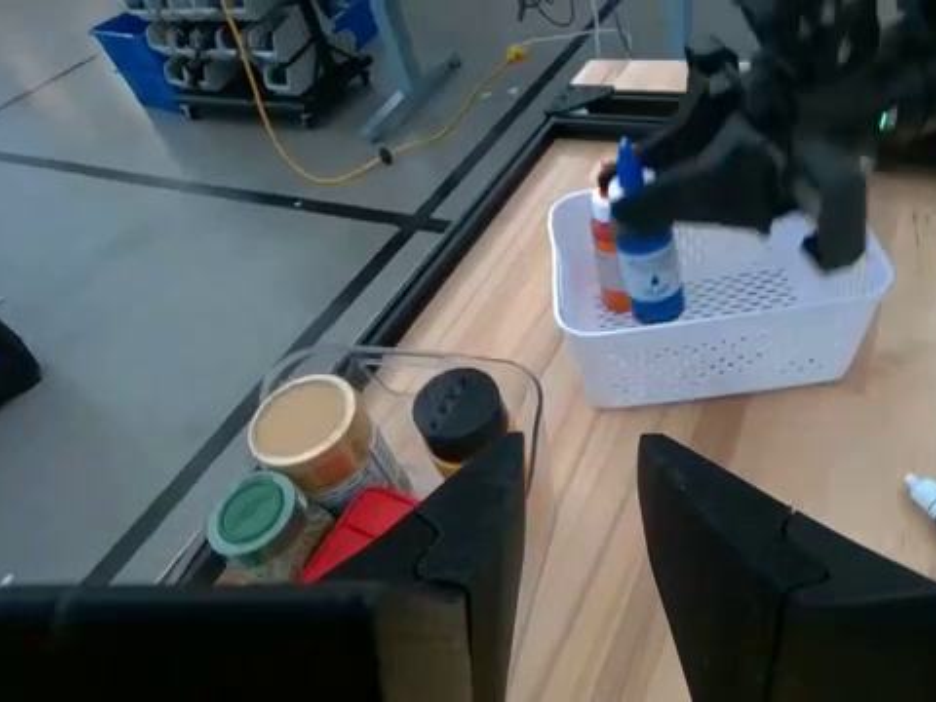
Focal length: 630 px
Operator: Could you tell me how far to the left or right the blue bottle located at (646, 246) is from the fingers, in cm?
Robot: 5.7 to the right
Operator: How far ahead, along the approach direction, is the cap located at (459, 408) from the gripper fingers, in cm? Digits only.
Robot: 18.3
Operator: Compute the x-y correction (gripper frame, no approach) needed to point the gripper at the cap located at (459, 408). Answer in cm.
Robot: 4.4 to the left; 7.3 down
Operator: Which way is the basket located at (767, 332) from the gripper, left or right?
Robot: right
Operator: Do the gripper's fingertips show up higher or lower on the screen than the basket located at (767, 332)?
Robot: lower
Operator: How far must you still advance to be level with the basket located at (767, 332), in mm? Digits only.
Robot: 251
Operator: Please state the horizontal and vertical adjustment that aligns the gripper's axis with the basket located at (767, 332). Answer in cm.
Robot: 12.7 to the right; 5.6 down
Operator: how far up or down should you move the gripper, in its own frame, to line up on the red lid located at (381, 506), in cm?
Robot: 12.1 down
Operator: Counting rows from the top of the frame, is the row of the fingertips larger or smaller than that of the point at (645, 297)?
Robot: larger
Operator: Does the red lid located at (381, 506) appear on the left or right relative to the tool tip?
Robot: left
